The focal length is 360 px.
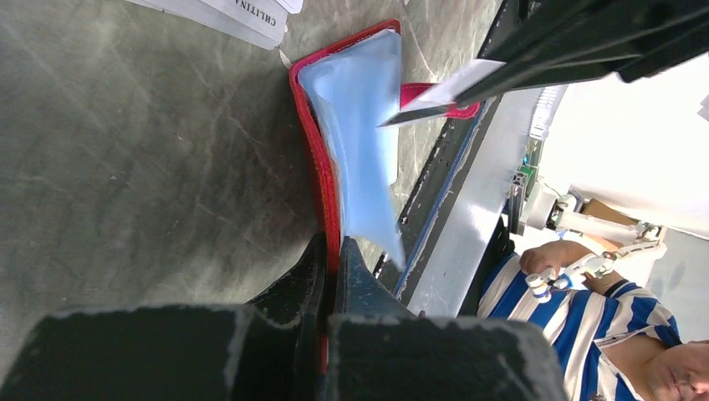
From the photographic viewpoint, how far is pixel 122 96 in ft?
0.326

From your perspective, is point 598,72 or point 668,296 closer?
point 598,72

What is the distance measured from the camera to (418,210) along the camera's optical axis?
1.097 ft

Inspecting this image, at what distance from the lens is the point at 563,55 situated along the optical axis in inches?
5.69

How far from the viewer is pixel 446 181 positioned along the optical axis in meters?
0.372

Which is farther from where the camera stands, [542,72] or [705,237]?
[705,237]

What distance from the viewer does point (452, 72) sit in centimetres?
29.3

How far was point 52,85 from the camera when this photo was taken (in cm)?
8.6

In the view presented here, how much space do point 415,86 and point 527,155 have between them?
2.572 feet

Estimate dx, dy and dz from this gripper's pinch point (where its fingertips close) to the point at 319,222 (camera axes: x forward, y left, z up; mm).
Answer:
(53, 13, 6)

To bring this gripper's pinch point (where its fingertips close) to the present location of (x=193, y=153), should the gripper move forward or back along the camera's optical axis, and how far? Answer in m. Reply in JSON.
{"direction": "back", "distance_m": 0.026}

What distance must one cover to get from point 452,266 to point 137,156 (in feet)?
1.651

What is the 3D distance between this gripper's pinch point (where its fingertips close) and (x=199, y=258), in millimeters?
55

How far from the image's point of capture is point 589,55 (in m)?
0.147

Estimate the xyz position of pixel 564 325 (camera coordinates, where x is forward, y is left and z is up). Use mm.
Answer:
(854, -504, -293)

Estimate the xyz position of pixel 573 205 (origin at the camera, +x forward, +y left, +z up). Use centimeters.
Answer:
(100.2, -61.4, -0.7)

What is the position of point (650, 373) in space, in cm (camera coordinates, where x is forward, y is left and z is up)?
(74.6, -61.9, -35.6)

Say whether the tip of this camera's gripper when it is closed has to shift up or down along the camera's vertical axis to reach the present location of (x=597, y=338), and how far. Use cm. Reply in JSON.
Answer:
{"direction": "down", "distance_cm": 29.6}

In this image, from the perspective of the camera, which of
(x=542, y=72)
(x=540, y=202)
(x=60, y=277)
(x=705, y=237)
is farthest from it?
(x=705, y=237)

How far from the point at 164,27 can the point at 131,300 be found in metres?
0.089

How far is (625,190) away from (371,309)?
2369 millimetres

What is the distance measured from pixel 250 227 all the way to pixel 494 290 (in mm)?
965

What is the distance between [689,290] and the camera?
206.0 centimetres

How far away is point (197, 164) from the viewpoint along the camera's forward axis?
0.127 m

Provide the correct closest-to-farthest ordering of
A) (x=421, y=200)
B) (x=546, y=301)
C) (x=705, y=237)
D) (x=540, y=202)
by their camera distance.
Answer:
(x=421, y=200), (x=546, y=301), (x=540, y=202), (x=705, y=237)

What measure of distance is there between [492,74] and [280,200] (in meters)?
0.113
